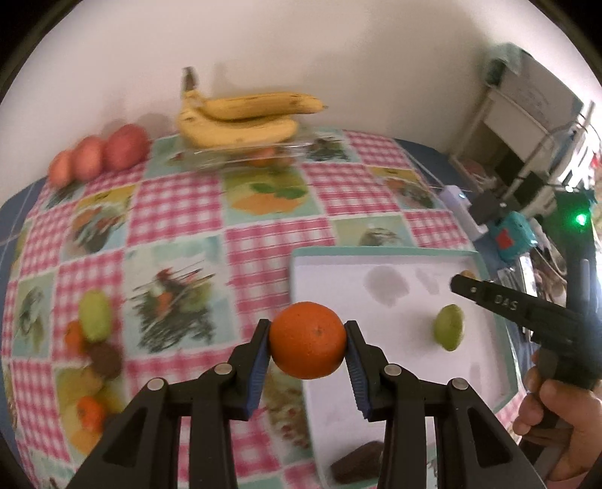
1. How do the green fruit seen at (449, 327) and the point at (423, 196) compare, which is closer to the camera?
The green fruit seen at (449, 327).
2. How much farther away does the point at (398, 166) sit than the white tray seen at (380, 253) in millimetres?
149 millimetres.
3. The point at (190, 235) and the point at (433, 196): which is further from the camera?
The point at (433, 196).
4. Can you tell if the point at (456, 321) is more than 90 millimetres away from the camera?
Yes.
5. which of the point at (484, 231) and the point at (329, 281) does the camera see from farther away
The point at (484, 231).
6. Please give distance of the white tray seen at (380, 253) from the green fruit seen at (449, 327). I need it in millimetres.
115 millimetres.
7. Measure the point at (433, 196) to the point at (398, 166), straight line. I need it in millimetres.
94 millimetres.
